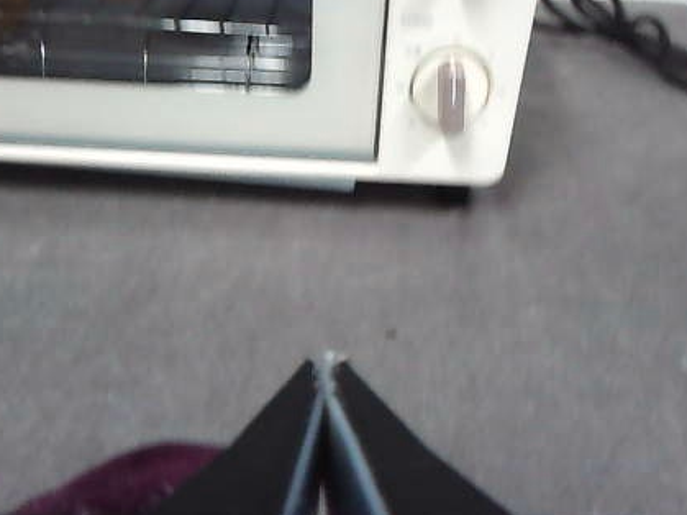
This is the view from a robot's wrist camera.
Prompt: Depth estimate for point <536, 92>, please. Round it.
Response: 54 cm

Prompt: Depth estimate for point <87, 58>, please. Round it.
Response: 34 cm

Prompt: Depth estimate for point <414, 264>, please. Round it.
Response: 36 cm

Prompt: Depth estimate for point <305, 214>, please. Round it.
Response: 39 cm

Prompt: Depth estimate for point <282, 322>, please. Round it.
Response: 32 cm

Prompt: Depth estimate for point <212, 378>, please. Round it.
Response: 29 cm

